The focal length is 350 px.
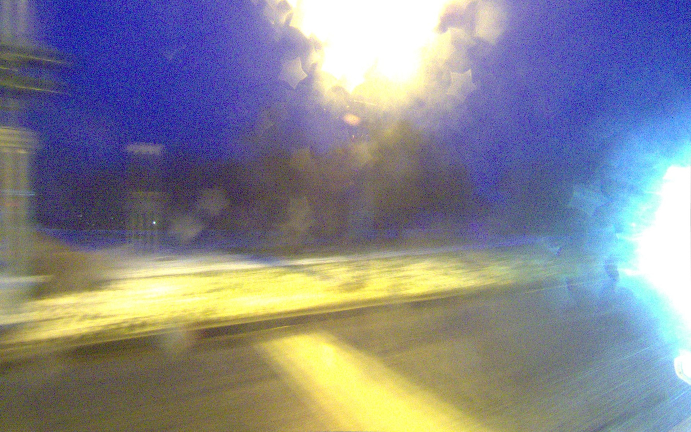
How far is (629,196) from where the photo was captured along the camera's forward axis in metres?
43.0

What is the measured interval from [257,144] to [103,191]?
22.3m

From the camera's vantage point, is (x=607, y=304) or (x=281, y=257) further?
(x=281, y=257)

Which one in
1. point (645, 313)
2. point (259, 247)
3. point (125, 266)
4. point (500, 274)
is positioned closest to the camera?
point (645, 313)

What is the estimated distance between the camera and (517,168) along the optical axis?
135 ft

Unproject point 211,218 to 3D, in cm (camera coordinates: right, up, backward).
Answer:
(-2563, -1, -6625)

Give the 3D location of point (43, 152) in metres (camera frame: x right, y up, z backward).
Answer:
(-3.76, 0.79, -4.37)

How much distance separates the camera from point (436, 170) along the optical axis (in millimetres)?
29356

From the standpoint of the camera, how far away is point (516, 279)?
850cm

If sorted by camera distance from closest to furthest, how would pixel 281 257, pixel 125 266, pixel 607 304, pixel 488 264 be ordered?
pixel 607 304 < pixel 125 266 < pixel 488 264 < pixel 281 257

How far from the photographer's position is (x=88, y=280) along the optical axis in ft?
21.0

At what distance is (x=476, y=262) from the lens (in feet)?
41.4

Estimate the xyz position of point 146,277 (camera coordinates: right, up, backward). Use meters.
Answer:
(-4.66, -1.31, -8.19)

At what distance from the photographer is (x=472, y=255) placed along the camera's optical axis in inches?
594

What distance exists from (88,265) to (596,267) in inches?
560

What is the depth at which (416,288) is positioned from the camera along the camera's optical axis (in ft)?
23.9

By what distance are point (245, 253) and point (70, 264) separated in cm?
925

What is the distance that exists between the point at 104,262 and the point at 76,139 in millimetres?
3174

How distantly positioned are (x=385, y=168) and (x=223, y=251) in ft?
32.7

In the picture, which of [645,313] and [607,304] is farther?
[607,304]

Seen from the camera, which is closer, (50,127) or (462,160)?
(50,127)

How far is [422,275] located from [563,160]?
2008 inches

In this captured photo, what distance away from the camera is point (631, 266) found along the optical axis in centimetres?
1174
